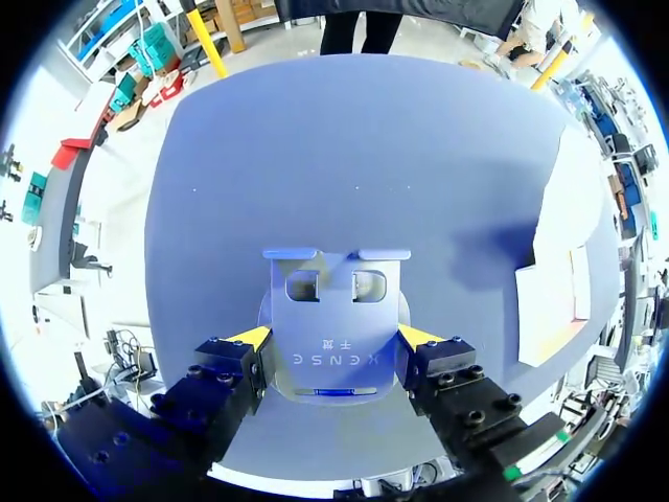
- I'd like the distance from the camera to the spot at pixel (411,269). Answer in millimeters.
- Around 232 mm
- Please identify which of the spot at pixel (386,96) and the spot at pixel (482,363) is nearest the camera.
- The spot at pixel (482,363)
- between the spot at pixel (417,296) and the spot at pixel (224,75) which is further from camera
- The spot at pixel (224,75)
